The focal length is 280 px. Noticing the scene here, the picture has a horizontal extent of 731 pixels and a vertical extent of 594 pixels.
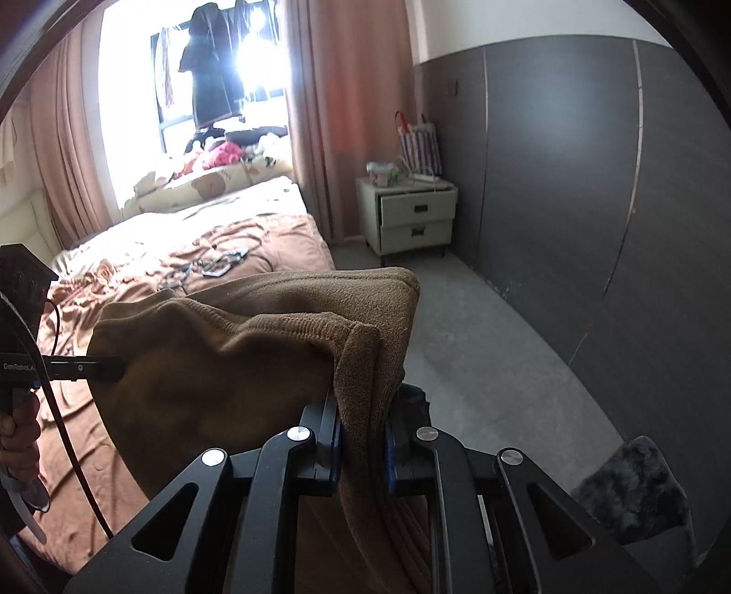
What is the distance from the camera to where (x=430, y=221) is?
55.75 inches

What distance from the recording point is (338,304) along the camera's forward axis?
0.135 m

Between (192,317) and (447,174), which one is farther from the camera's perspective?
(447,174)

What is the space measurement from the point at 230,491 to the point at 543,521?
0.279ft

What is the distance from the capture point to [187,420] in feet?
0.466

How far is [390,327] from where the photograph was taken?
0.113 meters

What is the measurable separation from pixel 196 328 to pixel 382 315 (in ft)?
0.355

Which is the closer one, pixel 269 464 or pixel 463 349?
pixel 269 464

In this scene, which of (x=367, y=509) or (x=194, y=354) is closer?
(x=367, y=509)

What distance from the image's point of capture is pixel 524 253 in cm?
103.2

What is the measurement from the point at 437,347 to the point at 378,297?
98.8cm

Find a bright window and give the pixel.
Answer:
[180, 95]

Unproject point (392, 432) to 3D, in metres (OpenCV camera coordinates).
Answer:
(0.009, 0.038, 0.084)

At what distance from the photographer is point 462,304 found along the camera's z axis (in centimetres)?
127.8

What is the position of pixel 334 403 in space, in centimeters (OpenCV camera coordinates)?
(-1.0, 3.4, 9.9)

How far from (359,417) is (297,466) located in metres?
0.027

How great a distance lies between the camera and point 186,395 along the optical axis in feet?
0.471

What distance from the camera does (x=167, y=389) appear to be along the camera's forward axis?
144 mm
